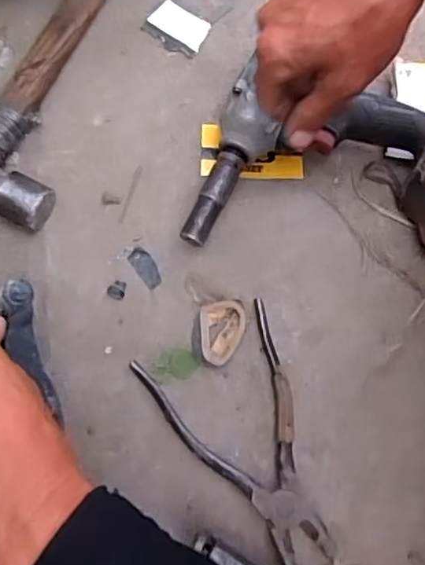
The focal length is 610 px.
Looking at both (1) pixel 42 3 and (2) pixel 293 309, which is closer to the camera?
(2) pixel 293 309

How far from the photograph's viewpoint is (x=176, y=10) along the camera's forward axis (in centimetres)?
54.7

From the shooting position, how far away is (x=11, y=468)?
10.87 inches

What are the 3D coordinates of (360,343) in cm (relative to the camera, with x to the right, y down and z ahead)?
(11.5, 4.7, 48.7)

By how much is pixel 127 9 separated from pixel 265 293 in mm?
298

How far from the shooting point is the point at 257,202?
1.679ft

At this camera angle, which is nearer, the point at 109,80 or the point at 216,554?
the point at 216,554

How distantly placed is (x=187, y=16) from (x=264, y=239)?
227mm

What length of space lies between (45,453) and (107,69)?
36.5 centimetres

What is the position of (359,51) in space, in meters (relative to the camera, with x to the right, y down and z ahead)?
(0.086, -0.136, 0.348)

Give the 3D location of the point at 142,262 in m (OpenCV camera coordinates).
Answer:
(-0.057, -0.017, 0.492)

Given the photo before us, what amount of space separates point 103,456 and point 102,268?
0.470 feet

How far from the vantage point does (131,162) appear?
51.1 centimetres

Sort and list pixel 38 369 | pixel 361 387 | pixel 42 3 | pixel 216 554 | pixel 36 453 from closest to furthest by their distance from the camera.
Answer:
pixel 36 453
pixel 38 369
pixel 216 554
pixel 361 387
pixel 42 3

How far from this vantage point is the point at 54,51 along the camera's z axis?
0.50 m

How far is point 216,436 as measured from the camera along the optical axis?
18.40 inches

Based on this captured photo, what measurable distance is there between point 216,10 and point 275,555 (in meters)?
0.46

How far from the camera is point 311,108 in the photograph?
0.39m

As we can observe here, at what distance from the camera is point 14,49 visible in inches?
21.09

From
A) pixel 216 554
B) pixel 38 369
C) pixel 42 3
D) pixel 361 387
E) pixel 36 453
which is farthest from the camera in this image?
pixel 42 3

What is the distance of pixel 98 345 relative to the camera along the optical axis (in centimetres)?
47.5

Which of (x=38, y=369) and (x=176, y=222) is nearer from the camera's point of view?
(x=38, y=369)
